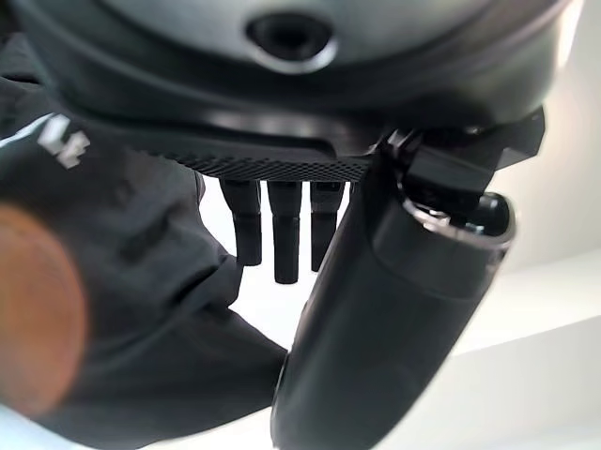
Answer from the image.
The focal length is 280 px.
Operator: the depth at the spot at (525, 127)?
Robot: roughly 6.2 centimeters
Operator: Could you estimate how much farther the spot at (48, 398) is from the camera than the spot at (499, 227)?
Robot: roughly 6.5 centimeters
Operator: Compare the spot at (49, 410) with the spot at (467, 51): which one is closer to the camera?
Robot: the spot at (467, 51)
